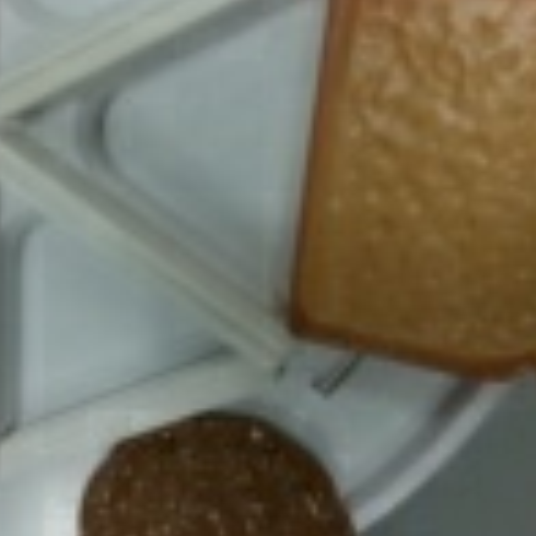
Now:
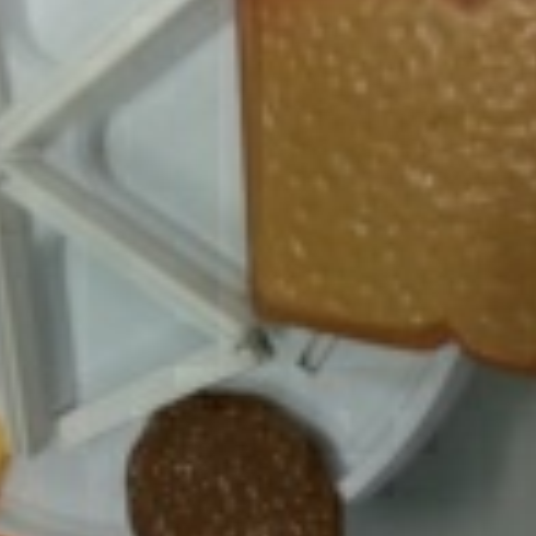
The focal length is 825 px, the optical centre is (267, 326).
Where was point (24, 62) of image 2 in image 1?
[17, 11]
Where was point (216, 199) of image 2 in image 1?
[245, 201]
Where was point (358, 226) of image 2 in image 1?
[447, 250]
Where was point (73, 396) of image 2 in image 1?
[15, 417]
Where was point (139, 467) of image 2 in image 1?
[101, 500]
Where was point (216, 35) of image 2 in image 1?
[277, 15]
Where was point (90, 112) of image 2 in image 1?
[101, 83]
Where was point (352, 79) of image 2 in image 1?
[467, 88]
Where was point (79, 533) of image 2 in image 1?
out of view
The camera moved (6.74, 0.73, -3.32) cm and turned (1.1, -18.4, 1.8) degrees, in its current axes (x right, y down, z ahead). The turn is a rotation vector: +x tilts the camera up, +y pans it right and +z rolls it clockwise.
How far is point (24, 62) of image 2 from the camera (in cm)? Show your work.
Same point in image 1: (17, 11)
Lens distortion: too large to triangulate
Depth by eye ≈ 21.9 cm
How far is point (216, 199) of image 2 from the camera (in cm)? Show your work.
Same point in image 1: (245, 201)
Lens distortion: small
Corrected for the turn = (245, 201) rotated by (-1.1, 18.4, -1.8) degrees = (513, 209)
Disparity in x = 513 - 216 = 297 px
Pixels from centre = 513 - 267 = 246 px
Depth = (focal length · move right - pixels from centre · move ahead) / disparity = (825 · 6.74 - 246 · (-3.32)) / 297 = (5560.5 - (-816.72)) / 297 = 6377.22 / 297 = 21.5 cm
